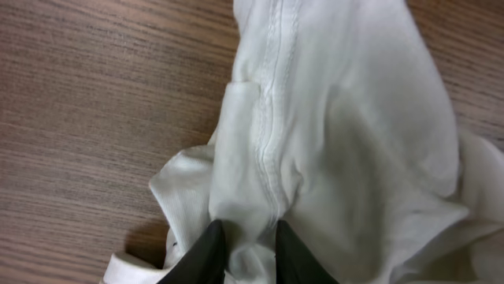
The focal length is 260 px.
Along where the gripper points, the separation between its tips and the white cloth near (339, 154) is 4 centimetres.
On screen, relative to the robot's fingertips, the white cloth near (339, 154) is higher.
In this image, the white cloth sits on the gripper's right.
